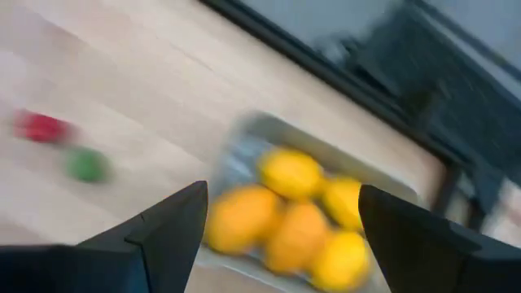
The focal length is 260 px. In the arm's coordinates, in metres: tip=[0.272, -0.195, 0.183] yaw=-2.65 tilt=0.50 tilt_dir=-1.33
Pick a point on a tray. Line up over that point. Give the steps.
Tray: at (264, 133)
Spot straight below the gripper: (250, 185)
Offset right in the image ≈ 0.014 m
Offset up in the image ≈ 0.053 m
Image right, in the arm's axes = (cos(yaw), sin(yaw)) = (cos(-2.65), sin(-2.65)) = (-0.882, -0.472)
Image up, in the arm's axes = (-sin(yaw), cos(yaw)) = (0.472, -0.882)
Move = offset right * image right + offset up * image up = 0.014 * (-0.882, -0.472) + 0.053 * (0.472, -0.882) = (0.013, -0.053) m
New position = tip + move = (0.272, -0.195) + (0.013, -0.053) = (0.285, -0.248) m
Length of the move = sqrt(0.013^2 + (-0.053)^2) = 0.055 m
Already lined up (within 0.02 m)? 0.055 >= 0.02, so no
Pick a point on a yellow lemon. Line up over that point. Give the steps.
Yellow lemon: at (340, 268)
Spot straight below the gripper: (250, 185)
Offset right in the image ≈ 0.089 m
Offset up in the image ≈ -0.079 m
Image right, in the arm's axes = (cos(yaw), sin(yaw)) = (cos(-2.65), sin(-2.65)) = (-0.882, -0.472)
Image up, in the arm's axes = (-sin(yaw), cos(yaw)) = (0.472, -0.882)
Move = offset right * image right + offset up * image up = 0.089 * (-0.882, -0.472) + (-0.079) * (0.472, -0.882) = (-0.116, 0.028) m
New position = tip + move = (0.272, -0.195) + (-0.116, 0.028) = (0.156, -0.167) m
Length of the move = sqrt((-0.116)^2 + 0.028^2) = 0.119 m
Already lined up (within 0.02 m)? 0.119 >= 0.02, so no
